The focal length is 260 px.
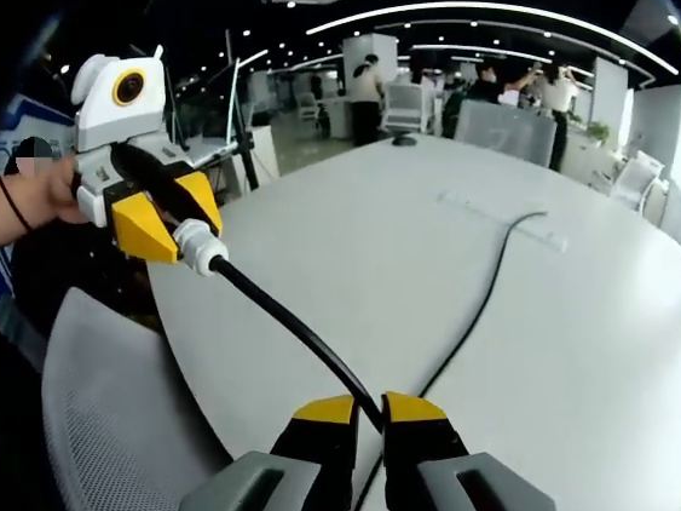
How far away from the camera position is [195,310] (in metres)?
0.352

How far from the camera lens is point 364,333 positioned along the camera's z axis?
0.960 ft

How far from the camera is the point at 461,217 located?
473mm

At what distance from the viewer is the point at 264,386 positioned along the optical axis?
0.248 metres

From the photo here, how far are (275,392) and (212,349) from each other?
11.5 cm

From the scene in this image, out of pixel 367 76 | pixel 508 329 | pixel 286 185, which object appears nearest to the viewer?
pixel 508 329

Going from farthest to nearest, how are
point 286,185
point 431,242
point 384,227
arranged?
point 286,185 → point 384,227 → point 431,242

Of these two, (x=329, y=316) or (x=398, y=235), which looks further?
(x=398, y=235)

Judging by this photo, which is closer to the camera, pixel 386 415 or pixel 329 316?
pixel 386 415

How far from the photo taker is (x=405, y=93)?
7.174 ft

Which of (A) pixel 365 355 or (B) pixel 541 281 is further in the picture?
(B) pixel 541 281

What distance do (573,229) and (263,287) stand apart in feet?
2.186

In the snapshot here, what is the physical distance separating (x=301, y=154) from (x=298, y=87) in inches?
94.92

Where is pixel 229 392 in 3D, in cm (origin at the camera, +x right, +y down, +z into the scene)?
(-13.1, 15.3, 24.3)

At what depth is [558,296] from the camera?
28.2 cm

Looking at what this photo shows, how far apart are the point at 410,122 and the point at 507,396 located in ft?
8.821

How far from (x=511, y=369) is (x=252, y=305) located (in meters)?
0.347

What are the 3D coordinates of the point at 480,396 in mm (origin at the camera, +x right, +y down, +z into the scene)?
(142, 144, 205)

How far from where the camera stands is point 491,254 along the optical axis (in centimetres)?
37.3

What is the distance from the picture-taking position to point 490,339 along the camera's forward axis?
0.255m

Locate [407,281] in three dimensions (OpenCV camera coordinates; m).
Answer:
(0.093, 0.036, 0.351)

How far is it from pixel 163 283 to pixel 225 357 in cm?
25.4

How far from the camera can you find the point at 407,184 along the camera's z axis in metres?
0.613
